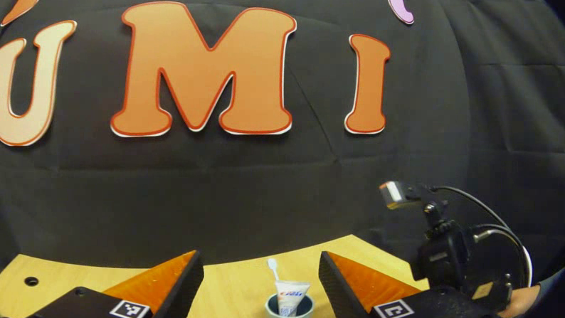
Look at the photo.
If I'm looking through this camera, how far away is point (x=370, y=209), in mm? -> 753 mm
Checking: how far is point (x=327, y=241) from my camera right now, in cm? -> 71.3 cm
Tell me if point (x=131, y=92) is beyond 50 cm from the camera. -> no
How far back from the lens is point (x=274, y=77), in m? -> 0.476 m
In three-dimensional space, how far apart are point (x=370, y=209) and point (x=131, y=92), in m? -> 0.806 m
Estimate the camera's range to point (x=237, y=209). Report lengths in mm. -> 534 mm
